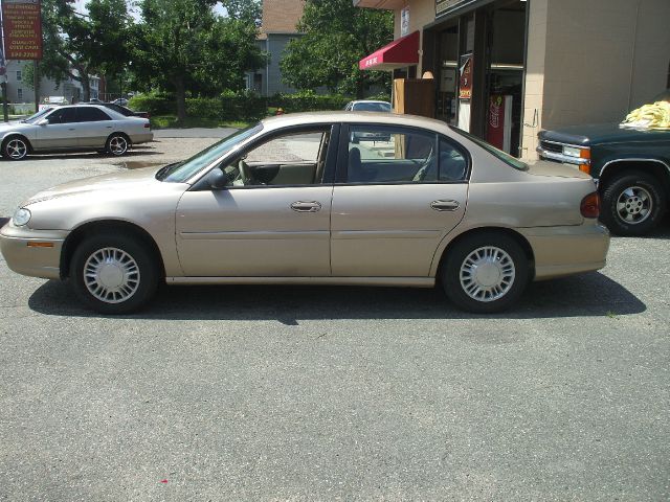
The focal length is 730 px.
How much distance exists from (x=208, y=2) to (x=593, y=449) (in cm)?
5067

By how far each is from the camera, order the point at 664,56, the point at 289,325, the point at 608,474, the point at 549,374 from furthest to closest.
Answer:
the point at 664,56 → the point at 289,325 → the point at 549,374 → the point at 608,474

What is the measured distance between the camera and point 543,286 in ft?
22.1

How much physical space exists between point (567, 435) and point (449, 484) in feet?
2.81

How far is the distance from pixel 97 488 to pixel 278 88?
192ft

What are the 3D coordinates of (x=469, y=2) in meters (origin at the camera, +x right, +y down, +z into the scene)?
(2.65, -4.89, 14.27)

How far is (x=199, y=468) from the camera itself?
11.5 ft

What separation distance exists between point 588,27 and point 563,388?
8.69 m

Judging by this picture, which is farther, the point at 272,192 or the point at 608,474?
the point at 272,192

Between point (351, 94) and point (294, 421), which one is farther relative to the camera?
point (351, 94)

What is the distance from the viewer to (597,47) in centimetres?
1155

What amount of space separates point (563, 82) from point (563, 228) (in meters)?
6.59

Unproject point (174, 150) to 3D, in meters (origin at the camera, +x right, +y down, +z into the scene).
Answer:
(-5.27, -3.31, 23.78)

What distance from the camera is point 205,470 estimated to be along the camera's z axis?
3.47 metres

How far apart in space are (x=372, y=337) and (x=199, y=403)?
1555 mm

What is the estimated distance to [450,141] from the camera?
580 centimetres

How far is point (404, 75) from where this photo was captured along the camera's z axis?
22.5 metres

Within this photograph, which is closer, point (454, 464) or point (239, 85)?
point (454, 464)

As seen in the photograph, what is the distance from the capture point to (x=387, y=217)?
5.59 meters

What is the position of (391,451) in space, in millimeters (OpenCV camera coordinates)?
(282, 1010, 3652)

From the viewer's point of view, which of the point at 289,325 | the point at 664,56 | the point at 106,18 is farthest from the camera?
the point at 106,18

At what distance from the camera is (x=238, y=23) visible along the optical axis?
4406cm

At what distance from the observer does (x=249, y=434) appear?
3.82 m
